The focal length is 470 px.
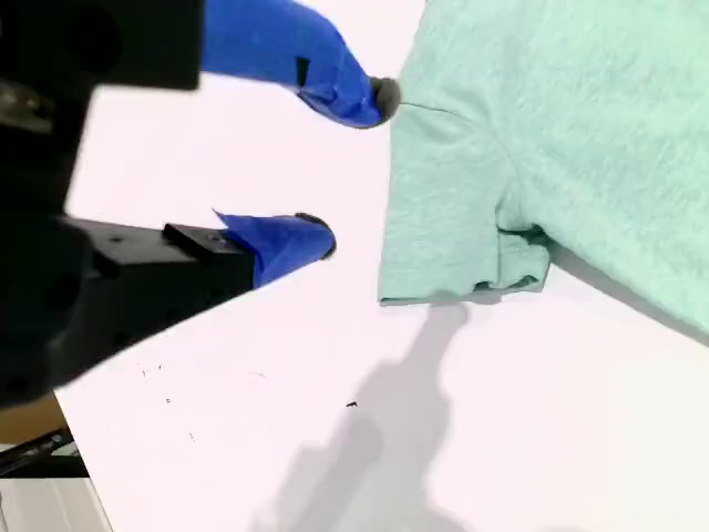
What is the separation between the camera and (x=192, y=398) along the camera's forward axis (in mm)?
258

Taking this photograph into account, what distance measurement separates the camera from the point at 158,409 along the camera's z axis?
27.1 centimetres

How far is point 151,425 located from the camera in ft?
0.890

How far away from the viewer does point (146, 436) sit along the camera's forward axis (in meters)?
0.271

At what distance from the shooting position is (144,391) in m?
0.284

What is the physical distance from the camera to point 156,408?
272mm

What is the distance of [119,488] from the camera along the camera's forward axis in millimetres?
273
